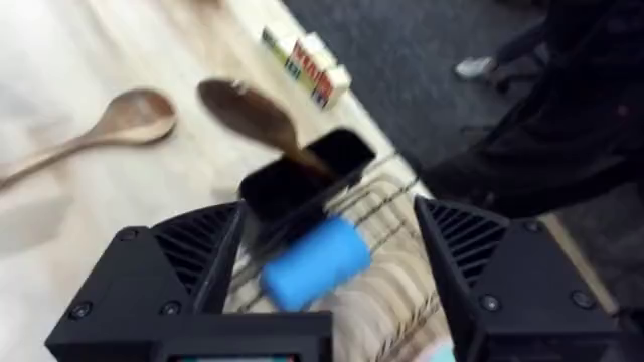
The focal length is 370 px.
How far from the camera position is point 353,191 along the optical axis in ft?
1.668

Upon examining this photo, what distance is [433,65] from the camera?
207.3 cm

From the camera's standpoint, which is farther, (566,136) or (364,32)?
(364,32)

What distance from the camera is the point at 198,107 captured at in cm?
48.3

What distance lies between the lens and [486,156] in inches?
45.09

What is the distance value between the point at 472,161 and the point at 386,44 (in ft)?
3.455

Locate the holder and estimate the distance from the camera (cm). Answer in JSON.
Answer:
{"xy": [301, 181], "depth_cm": 38.1}

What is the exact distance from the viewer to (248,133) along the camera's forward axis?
28.5 cm

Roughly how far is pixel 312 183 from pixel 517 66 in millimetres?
2465

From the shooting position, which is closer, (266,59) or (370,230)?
(370,230)

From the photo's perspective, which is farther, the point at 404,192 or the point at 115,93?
the point at 404,192

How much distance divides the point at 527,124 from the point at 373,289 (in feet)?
2.556

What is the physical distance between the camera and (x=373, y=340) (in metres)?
0.439

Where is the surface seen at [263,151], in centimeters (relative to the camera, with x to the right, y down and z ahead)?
(-8.4, -3.3, 49.1)

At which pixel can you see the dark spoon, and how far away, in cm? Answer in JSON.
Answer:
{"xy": [252, 115], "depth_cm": 27.4}

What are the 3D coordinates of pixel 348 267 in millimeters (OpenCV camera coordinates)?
(24, 97, 388)

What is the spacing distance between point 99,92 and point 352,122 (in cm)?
33.9

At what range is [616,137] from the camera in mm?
862

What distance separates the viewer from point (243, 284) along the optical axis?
0.414 metres
